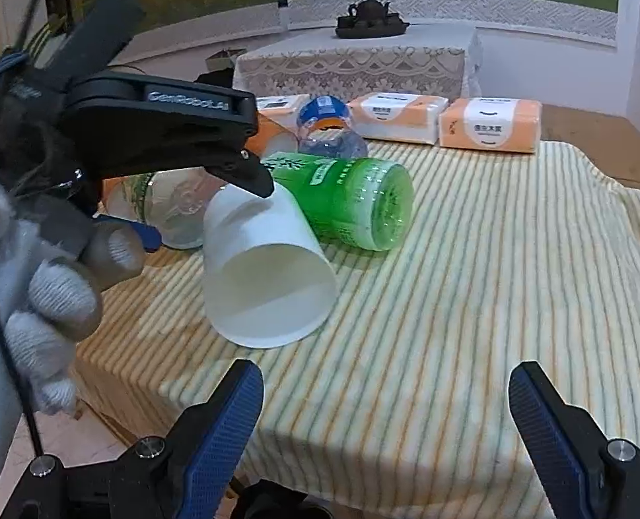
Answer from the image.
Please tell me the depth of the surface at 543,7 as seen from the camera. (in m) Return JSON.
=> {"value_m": 1.280}
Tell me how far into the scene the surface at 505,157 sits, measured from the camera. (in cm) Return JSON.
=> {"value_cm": 41.4}
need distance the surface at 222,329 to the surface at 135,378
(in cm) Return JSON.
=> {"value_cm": 7.8}
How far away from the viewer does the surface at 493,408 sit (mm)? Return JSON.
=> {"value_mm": 190}
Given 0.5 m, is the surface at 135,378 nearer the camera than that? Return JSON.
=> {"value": true}
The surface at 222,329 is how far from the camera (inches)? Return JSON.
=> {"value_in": 9.1}
